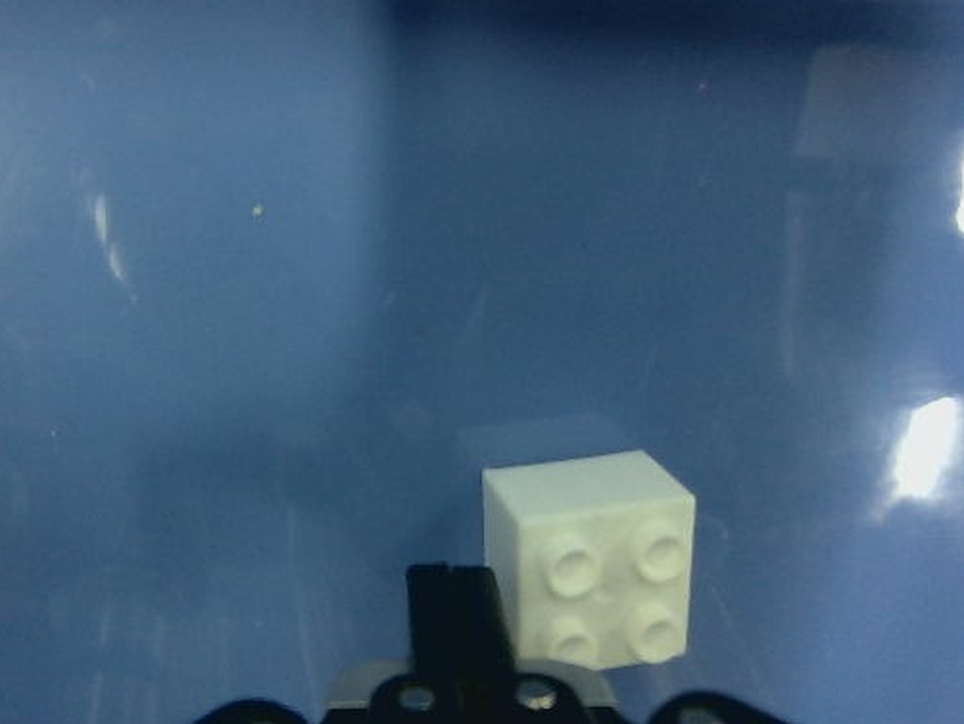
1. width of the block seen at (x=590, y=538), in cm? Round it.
About 3cm.
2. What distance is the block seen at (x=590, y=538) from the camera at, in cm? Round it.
About 15cm.
